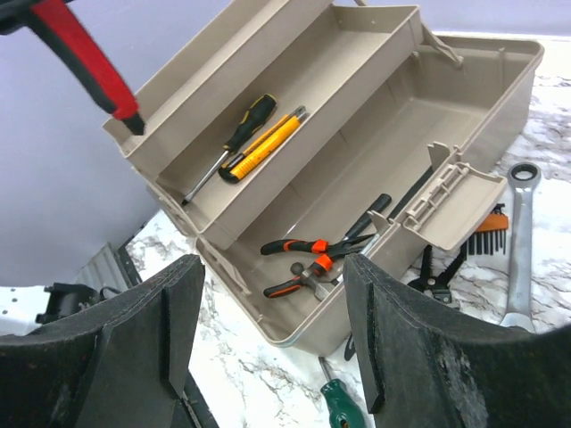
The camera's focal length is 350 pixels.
> Given the yellow knife @ [268, 143] and the spot at pixel [230, 206], return the one farther from the camera.
The yellow knife @ [268, 143] sits farther back.
> What's the z-distance of the yellow-and-black screwdriver @ [241, 128] from the camera?
49.4 centimeters, roughly.
> Depth to the spot at pixel [107, 339], please.
Estimated at 7.0 centimeters.
> Which is closest to the camera between the spot at pixel [391, 385] and the wrench @ [519, 241]?
That's the spot at pixel [391, 385].
> Between the spot at pixel [25, 351] and the spot at pixel [40, 317], what's closest to the camera?
That would be the spot at pixel [25, 351].
